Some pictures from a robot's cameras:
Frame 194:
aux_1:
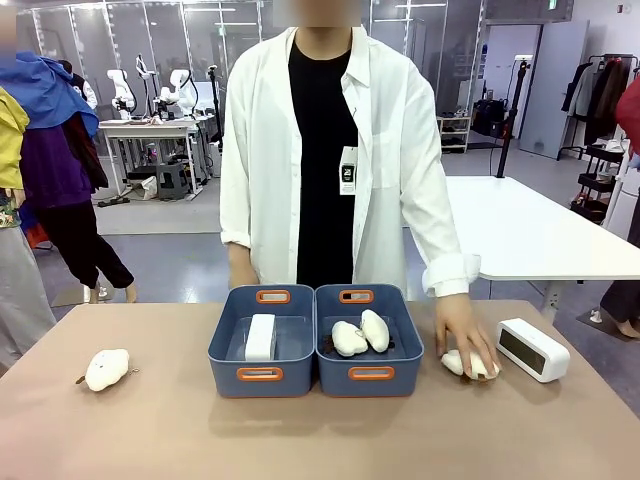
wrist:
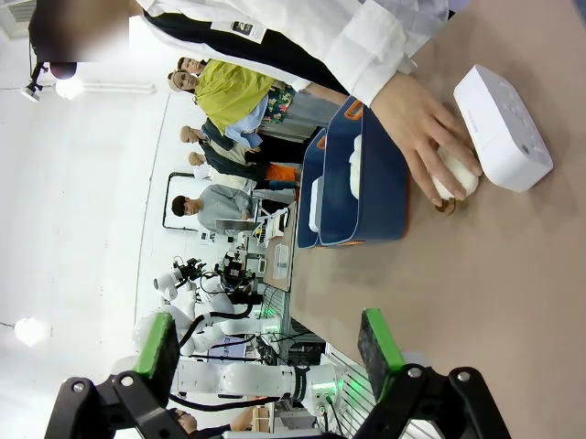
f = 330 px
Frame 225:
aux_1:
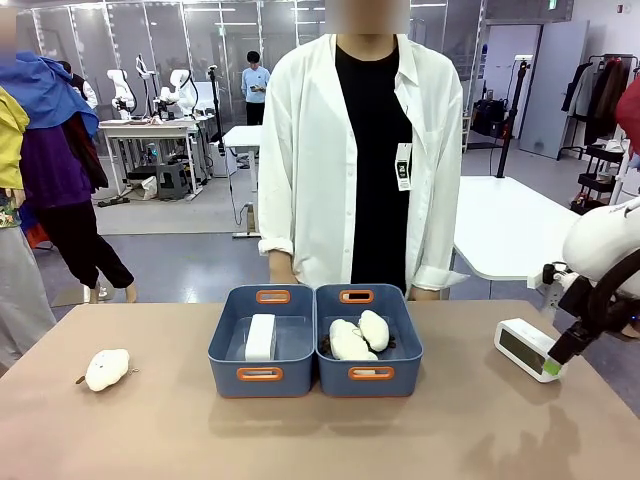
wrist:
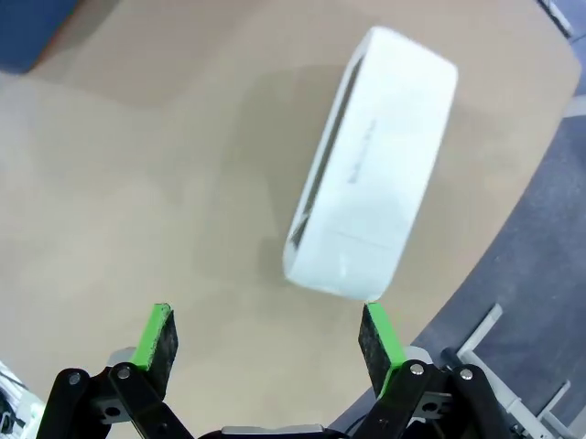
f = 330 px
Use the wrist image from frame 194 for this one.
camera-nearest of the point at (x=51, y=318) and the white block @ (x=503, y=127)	the white block @ (x=503, y=127)
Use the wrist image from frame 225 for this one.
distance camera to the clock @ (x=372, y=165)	0.136 meters
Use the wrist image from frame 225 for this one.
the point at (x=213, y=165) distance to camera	0.205 meters
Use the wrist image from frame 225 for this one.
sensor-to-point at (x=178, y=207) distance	0.207 meters
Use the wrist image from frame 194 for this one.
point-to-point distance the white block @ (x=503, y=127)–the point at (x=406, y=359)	0.255 meters
